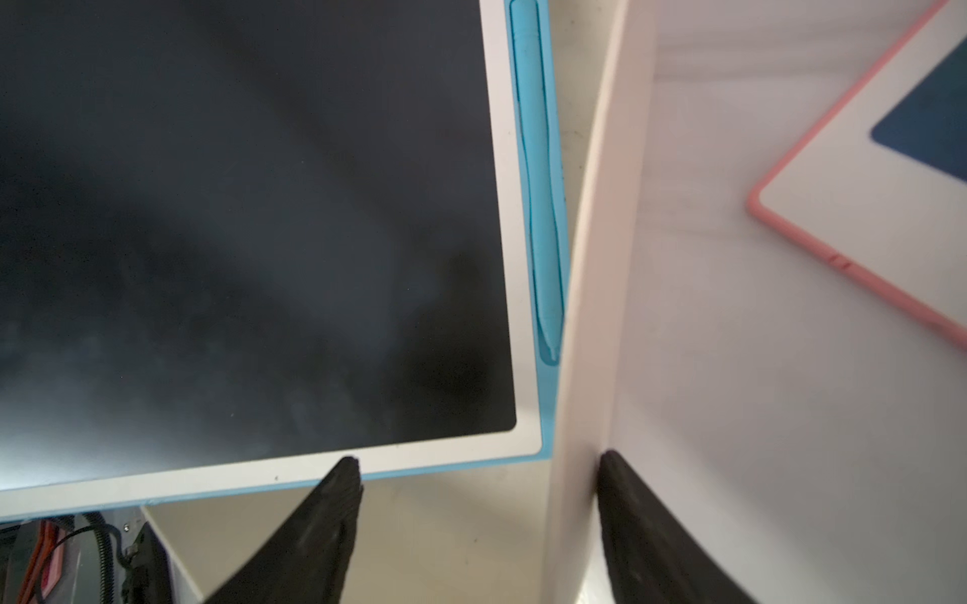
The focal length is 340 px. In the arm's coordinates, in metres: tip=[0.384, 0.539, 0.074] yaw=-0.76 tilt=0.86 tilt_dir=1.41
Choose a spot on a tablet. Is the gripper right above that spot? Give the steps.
Tablet: pixel (864, 194)
Going straight down, the gripper lands at: (516, 462)
Error right in the picture ≈ 0.100 m
Error up in the picture ≈ 0.075 m
Picture right, in the arm's axes = (cos(yaw), sin(yaw)) = (cos(-0.76), sin(-0.76)) = (0.725, -0.689)
Picture up, in the arm's axes = (-sin(yaw), cos(yaw)) = (0.689, 0.725)
Move = error right × picture right + error up × picture up = 0.100 × (0.725, -0.689) + 0.075 × (0.689, 0.725) = (0.124, -0.015) m
Goal = tip + move = (0.384, 0.539) + (0.124, -0.015) = (0.508, 0.524) m
Distance to move = √(0.124² + (-0.015)²) = 0.125 m
Lined up (within 0.02 m)? 0.125 ≥ 0.02, so no
